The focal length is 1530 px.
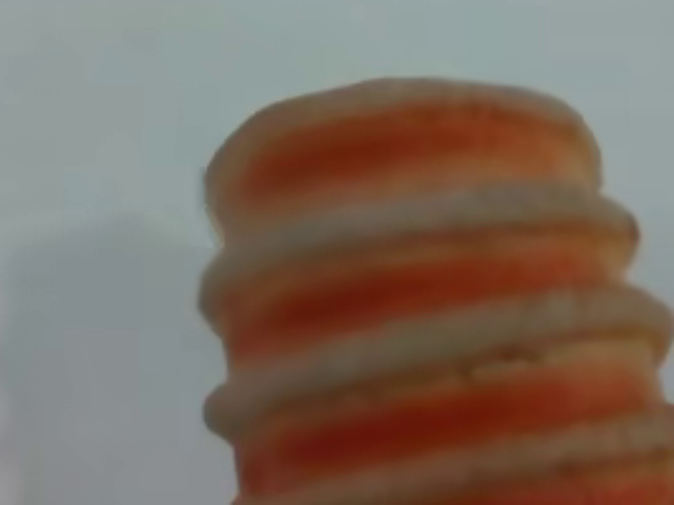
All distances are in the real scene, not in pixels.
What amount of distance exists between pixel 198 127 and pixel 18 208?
0.05 metres

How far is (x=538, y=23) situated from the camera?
405mm

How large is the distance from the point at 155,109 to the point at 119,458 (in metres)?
0.09

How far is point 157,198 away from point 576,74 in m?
0.13

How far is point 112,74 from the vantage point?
347 millimetres

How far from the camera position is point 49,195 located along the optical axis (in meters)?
0.32

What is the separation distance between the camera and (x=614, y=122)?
39.3 centimetres

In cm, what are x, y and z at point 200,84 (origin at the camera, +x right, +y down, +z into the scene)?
(-3.2, -3.9, 35.4)

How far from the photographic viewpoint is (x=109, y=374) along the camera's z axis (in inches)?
11.98

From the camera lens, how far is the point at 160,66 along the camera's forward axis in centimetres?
35.3

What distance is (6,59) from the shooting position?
339 millimetres

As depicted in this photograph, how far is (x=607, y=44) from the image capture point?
410 mm

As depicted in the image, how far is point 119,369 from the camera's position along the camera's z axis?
0.31 meters

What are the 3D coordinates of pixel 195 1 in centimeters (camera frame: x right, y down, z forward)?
(-3.4, -6.1, 36.8)

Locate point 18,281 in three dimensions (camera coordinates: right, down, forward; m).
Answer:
(-0.064, 0.006, 0.308)
